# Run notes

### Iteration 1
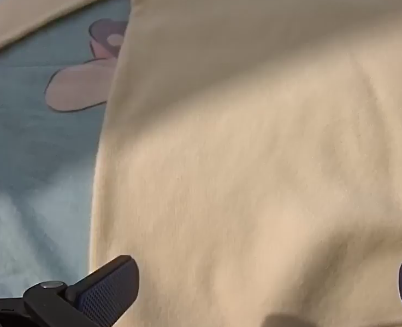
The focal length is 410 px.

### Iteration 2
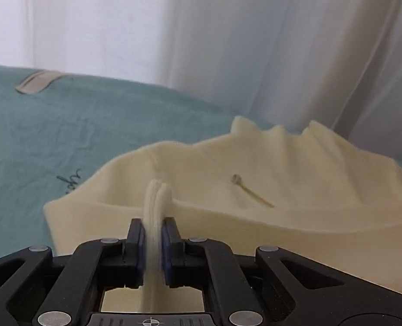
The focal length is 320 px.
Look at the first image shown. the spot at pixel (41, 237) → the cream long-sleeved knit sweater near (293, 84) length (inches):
7.8
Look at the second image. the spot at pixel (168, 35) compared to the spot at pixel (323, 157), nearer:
spot at pixel (323, 157)

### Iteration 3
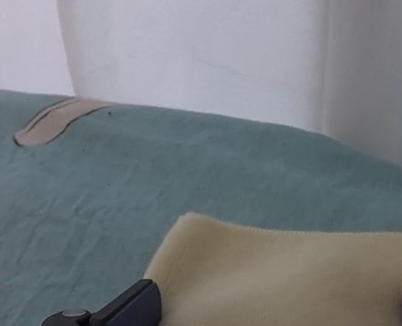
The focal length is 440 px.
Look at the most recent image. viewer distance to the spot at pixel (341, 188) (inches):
8.2

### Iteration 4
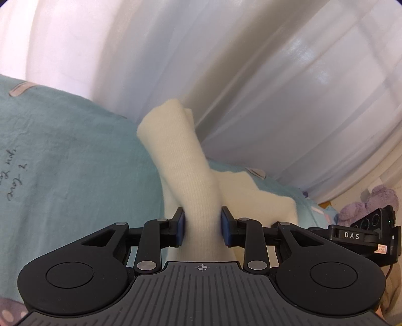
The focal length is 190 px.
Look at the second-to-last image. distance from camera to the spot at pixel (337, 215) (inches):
7.7
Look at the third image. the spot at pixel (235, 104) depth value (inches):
12.8

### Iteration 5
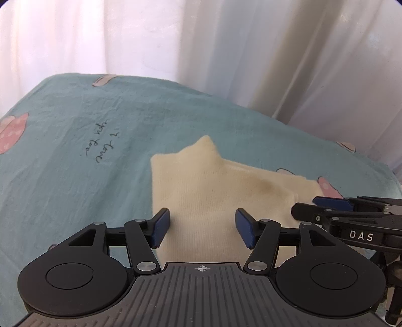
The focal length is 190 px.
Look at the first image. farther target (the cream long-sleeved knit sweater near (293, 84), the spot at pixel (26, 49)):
spot at pixel (26, 49)
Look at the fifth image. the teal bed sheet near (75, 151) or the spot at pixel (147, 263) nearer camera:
spot at pixel (147, 263)
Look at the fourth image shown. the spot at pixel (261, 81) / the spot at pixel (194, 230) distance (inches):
15.0
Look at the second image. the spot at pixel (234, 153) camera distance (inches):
12.4
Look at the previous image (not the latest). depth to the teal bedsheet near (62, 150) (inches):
9.2
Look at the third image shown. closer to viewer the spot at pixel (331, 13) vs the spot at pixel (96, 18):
spot at pixel (331, 13)
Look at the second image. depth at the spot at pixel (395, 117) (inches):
18.7
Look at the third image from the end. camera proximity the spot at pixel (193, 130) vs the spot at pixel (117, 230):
spot at pixel (117, 230)
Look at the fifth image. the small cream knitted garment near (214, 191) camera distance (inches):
7.6
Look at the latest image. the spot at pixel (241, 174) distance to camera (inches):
8.3
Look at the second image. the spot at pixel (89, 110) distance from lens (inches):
13.2
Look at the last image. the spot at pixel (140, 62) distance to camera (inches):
15.9
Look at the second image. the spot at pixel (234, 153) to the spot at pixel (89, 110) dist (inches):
6.3
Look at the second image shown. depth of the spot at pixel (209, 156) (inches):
11.9
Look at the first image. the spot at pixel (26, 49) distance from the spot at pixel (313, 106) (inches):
11.1
